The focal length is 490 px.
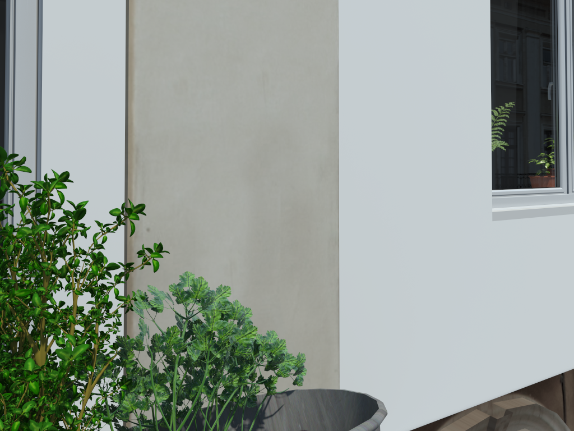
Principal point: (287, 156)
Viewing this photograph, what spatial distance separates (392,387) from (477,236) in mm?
684

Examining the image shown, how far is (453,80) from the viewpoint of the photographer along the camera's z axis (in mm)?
1947

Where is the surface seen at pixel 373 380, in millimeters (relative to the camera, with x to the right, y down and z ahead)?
(300, 773, 1708)

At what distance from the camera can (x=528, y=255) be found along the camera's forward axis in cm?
218

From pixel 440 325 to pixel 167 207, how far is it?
3.95 feet

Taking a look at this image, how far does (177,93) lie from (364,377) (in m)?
1.15

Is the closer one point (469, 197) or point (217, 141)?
point (217, 141)

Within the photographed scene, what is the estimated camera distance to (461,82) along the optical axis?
1.97 meters

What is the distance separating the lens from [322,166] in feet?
4.93

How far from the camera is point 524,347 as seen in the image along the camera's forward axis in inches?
84.6

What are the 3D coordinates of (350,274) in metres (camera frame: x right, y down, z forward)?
(0.21, 0.40, 1.67)

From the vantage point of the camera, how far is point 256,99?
1.39 meters

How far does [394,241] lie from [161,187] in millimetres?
906

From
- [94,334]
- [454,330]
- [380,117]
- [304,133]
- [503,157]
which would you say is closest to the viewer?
[94,334]

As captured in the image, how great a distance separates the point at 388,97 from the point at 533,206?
43.2 inches

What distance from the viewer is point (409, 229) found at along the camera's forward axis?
1810 mm

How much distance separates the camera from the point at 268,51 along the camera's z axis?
4.64 feet

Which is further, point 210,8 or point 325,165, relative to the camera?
point 325,165

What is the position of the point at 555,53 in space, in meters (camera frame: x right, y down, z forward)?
(1.39, -0.53, 2.55)

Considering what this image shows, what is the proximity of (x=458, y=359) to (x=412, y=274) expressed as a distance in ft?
1.42

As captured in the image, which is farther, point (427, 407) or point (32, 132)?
point (427, 407)

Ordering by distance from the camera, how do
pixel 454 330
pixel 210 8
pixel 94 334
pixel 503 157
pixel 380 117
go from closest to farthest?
pixel 94 334 → pixel 210 8 → pixel 380 117 → pixel 454 330 → pixel 503 157

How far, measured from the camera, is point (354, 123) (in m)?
1.69
